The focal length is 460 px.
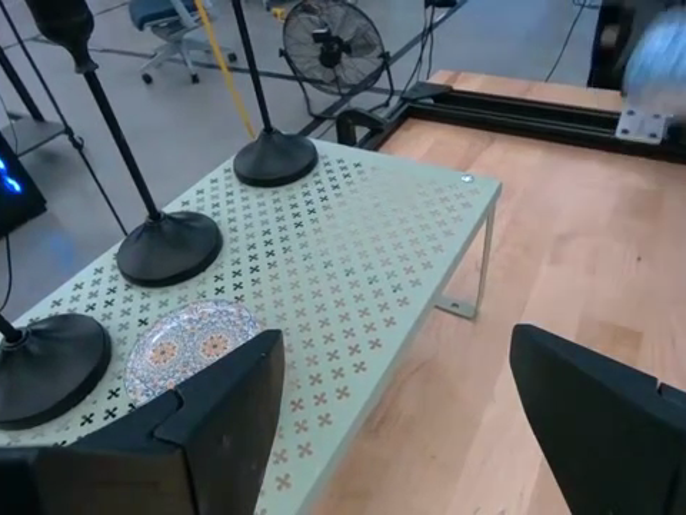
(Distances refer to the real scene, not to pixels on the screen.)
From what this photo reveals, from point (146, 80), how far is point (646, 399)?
364.0cm

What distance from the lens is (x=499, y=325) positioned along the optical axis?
0.406 m

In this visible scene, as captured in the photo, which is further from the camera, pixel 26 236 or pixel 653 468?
pixel 26 236

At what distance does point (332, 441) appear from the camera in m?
0.205

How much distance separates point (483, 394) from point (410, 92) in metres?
0.513

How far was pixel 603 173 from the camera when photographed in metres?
0.548

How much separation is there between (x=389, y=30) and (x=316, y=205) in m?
3.383

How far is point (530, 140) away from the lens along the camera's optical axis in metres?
0.618

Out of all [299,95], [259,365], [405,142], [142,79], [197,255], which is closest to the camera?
[259,365]

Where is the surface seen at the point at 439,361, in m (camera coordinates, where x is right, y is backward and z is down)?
(0.081, -0.387, 0.087)

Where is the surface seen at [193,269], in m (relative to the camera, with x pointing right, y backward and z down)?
(-0.094, -0.292, 0.008)

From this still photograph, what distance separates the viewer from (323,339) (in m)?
0.247

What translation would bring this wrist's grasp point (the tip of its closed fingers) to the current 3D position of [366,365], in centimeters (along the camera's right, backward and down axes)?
(0.0, -12.3, 3.4)

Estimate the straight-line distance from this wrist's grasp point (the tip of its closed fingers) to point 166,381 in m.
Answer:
0.130

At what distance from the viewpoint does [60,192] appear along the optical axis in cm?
227.1

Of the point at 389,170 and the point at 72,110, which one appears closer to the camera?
the point at 389,170

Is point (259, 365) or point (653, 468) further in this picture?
point (259, 365)

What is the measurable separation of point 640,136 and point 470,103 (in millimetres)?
231

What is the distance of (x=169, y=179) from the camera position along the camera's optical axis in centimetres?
224.6

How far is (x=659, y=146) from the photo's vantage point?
0.552 meters

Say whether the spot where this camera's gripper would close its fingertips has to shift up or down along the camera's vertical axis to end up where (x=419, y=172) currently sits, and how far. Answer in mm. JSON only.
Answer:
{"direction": "up", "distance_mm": 85}

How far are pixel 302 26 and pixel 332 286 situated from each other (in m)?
2.429

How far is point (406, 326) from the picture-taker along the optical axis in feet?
0.809

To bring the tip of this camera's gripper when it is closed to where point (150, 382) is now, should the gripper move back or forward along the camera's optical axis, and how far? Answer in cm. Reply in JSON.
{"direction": "forward", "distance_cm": 9.2}

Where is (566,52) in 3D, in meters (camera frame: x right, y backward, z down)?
(1.346, -2.751, -1.234)

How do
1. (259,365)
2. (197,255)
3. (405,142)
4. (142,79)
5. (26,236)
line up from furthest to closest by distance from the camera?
1. (142,79)
2. (26,236)
3. (405,142)
4. (197,255)
5. (259,365)

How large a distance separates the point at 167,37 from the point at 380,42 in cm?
153.5
